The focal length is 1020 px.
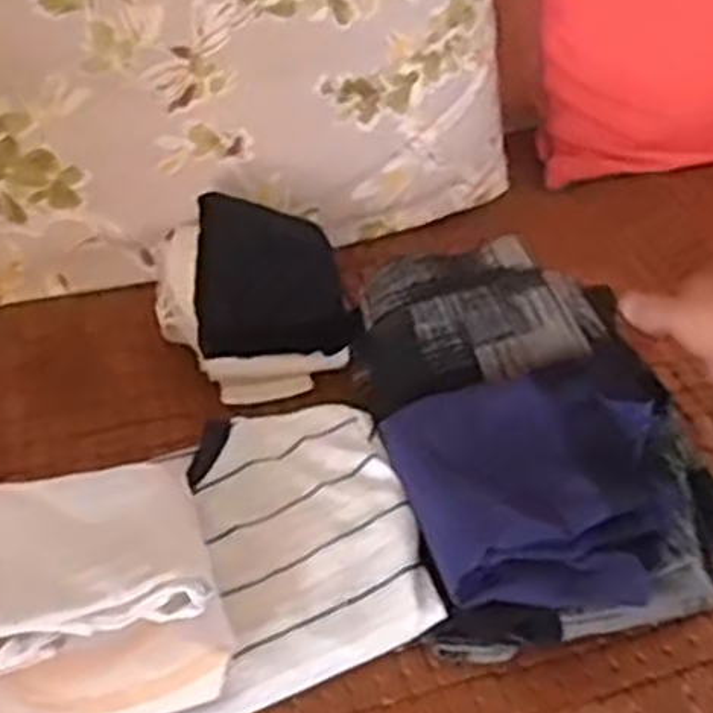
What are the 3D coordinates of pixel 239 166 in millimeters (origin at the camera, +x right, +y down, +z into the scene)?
(-99, -162, 860)

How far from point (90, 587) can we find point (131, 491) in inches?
2.58

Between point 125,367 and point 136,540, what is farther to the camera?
point 125,367

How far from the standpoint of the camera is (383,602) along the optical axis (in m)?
0.627

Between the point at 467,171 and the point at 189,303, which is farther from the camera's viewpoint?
the point at 467,171

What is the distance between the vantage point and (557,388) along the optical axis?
690 millimetres

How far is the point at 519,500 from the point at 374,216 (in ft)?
1.257

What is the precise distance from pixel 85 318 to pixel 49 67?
0.676ft

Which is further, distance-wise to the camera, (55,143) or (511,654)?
(55,143)

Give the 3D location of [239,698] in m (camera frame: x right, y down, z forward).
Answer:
(-0.067, 0.195, 0.587)

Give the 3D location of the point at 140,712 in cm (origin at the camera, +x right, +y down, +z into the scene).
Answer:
(-12.1, 19.8, 57.1)

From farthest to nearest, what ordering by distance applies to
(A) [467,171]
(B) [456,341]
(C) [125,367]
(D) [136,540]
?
(A) [467,171]
(C) [125,367]
(B) [456,341]
(D) [136,540]

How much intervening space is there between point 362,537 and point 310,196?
0.350 meters

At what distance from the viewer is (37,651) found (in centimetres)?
56.1

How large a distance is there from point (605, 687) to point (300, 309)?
373 millimetres

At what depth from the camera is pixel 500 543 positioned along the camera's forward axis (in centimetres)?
62.1

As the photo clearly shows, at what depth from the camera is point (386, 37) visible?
86.8 cm

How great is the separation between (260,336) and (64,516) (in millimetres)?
254

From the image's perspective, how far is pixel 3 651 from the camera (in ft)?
1.817

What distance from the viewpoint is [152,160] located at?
0.841 meters

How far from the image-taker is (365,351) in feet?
2.495

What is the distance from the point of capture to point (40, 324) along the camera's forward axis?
33.25 inches

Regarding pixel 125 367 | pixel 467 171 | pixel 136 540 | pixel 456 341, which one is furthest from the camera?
pixel 467 171
